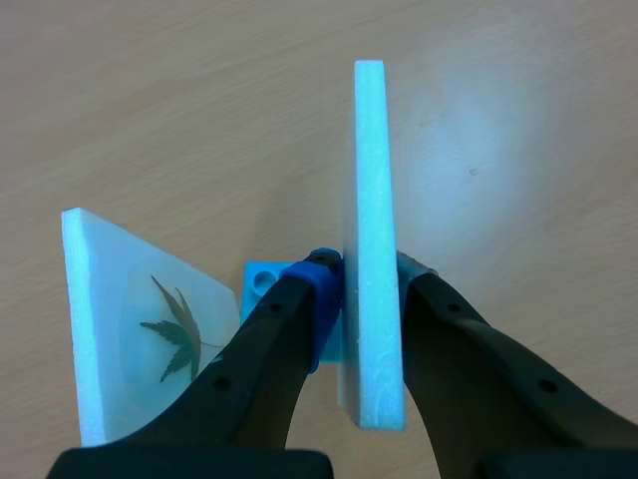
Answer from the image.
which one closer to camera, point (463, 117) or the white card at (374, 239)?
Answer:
The white card at (374, 239) is closer.
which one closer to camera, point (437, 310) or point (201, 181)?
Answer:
Point (437, 310) is closer.
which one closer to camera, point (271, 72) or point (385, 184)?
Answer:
Point (385, 184) is closer.
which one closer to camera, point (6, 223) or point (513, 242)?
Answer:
Point (513, 242) is closer.
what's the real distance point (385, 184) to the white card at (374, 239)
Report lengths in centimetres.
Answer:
Somewhere around 1.3 cm.
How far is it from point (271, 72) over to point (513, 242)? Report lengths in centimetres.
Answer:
It's about 15.9 cm.
